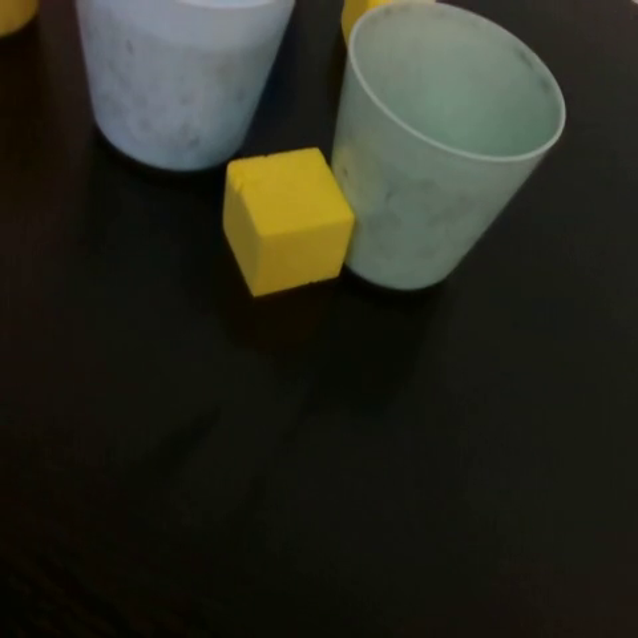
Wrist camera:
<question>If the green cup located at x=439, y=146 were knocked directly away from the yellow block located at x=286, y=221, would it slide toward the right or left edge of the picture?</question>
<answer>right</answer>
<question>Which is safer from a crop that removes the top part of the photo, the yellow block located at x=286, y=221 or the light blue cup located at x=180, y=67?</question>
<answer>the yellow block</answer>
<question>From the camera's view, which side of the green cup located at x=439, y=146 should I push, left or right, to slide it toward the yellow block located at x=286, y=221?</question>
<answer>right</answer>
